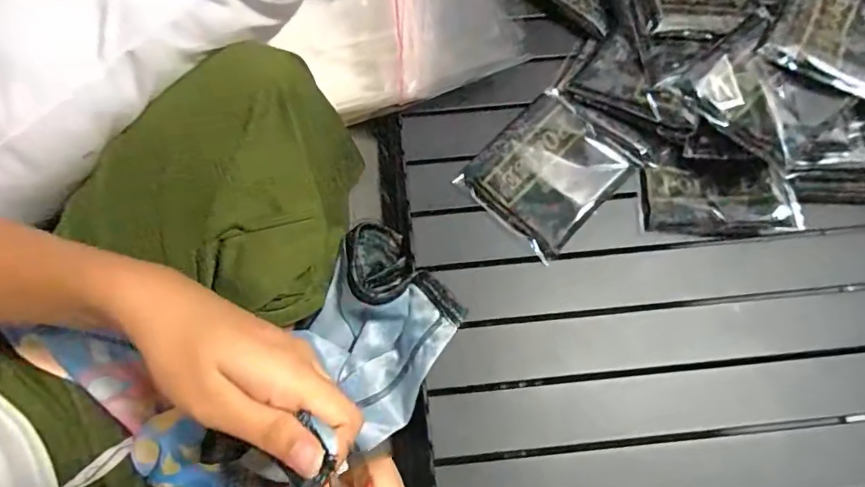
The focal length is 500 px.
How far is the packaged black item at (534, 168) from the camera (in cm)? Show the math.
Edges: (591, 126), (501, 223)
True span ≈ 13.7 cm
Span in the image = √((591 - 501)² + (223 - 126)²) = 132 px
Depth = focal length × true span / span in the image = 500 × 13.7 / 132 = 51.9 cm
